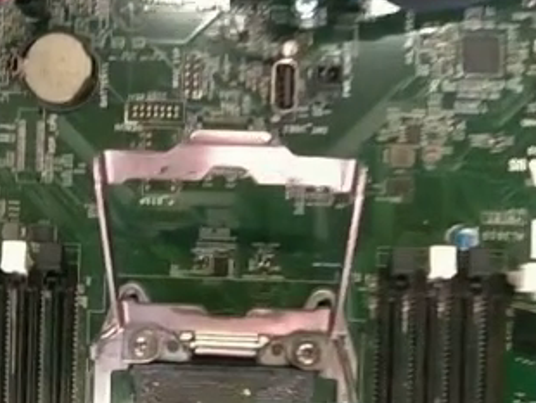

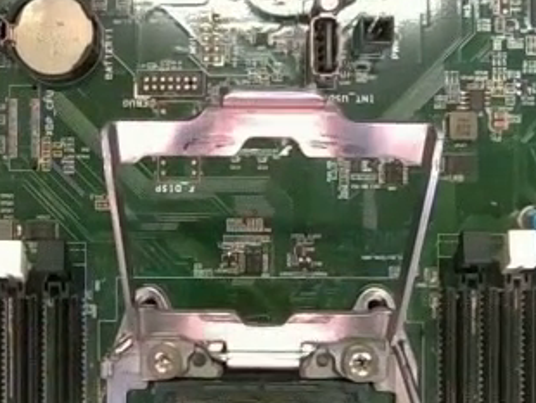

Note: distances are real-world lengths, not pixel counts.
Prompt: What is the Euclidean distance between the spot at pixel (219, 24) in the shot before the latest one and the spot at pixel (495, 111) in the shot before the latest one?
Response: 8.4 cm

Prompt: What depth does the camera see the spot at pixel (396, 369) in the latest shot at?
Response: 16.7 cm

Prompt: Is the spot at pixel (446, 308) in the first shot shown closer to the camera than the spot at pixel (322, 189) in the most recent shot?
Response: No

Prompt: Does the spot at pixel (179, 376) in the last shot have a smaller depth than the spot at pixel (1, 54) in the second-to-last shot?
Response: Yes

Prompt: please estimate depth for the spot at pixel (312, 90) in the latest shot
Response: 17.0 cm

